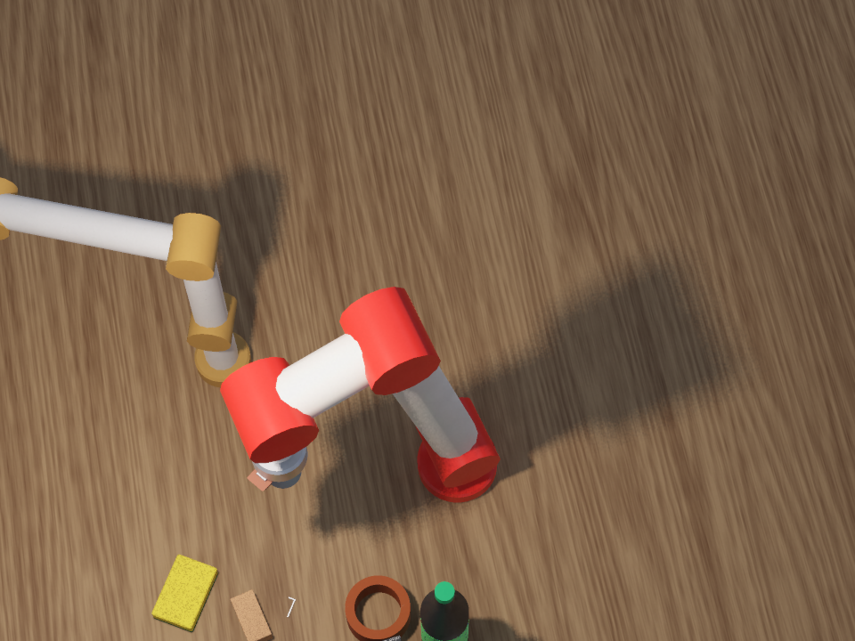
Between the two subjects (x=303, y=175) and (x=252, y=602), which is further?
(x=303, y=175)

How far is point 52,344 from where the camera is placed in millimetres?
3279

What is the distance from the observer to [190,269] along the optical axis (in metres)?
2.817

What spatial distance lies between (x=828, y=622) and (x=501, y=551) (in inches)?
21.67

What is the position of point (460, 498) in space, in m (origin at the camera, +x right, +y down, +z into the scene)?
(0.055, 0.299, 3.129)

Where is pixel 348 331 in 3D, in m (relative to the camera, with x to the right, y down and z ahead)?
(-0.109, 0.015, 2.563)

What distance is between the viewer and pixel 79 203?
339.2cm

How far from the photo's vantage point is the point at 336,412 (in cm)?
322.3

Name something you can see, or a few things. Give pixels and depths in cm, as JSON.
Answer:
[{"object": "bottle", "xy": [444, 614], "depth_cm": 283.9}, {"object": "box", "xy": [251, 617], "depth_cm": 304.7}]

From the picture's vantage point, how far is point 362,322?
8.333 ft

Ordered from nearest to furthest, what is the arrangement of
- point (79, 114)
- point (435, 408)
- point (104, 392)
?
point (435, 408)
point (104, 392)
point (79, 114)

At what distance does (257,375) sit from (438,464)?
1.816 feet

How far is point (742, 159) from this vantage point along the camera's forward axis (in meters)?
3.415

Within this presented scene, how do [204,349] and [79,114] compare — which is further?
[79,114]

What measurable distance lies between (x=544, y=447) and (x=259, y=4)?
1043 millimetres

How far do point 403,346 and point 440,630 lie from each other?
56.8 cm

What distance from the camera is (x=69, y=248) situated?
3355mm

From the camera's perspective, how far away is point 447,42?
352.2cm
